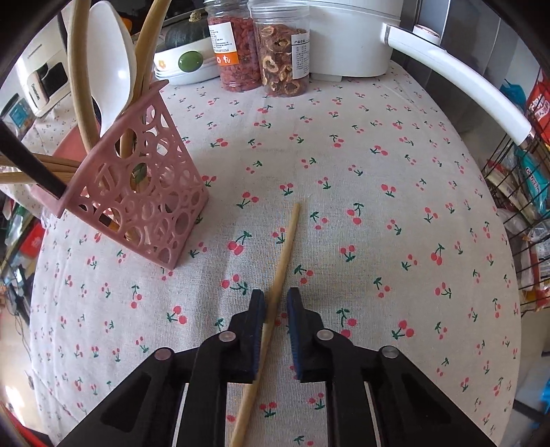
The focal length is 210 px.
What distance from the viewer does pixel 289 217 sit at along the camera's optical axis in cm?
14.7

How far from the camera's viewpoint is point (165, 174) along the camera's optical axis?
0.337 ft

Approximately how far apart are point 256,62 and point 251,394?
1.020ft

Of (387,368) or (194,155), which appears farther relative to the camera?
(194,155)

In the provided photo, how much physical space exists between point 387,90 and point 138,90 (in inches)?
12.05

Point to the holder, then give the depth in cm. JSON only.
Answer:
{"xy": [144, 203], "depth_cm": 9.4}

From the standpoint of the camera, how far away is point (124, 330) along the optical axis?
0.393ft

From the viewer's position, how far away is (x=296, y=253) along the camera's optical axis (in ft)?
0.448

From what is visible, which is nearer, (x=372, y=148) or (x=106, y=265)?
(x=106, y=265)

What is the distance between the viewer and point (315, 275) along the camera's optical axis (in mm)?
131

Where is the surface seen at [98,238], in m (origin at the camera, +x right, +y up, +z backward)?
(-0.173, 0.004, -0.152)

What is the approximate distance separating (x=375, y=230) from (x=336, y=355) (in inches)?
3.99

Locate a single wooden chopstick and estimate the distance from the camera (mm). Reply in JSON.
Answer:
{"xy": [282, 254], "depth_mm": 133}

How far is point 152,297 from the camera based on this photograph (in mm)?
129

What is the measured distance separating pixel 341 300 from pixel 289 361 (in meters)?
0.049

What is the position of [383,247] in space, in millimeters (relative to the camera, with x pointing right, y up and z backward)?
(74, -4, -135)

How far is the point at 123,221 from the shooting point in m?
0.082

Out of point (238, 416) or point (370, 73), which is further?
point (370, 73)

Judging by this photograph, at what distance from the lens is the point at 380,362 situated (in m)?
0.062
